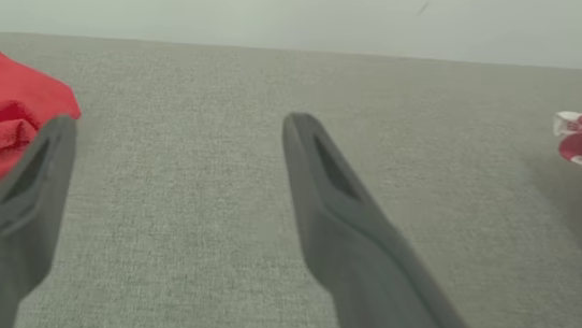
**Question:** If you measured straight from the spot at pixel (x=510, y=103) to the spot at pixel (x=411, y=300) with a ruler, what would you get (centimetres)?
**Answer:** 39.7cm

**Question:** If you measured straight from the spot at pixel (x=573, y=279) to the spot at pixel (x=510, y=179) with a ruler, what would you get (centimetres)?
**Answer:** 7.4cm

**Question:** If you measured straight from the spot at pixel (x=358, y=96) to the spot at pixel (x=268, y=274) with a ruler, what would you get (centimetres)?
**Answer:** 19.3cm

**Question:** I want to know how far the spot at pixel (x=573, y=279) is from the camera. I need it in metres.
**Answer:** 0.287m

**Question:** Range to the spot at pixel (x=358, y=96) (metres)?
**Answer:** 0.403m

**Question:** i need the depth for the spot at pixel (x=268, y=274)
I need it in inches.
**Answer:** 9.8in

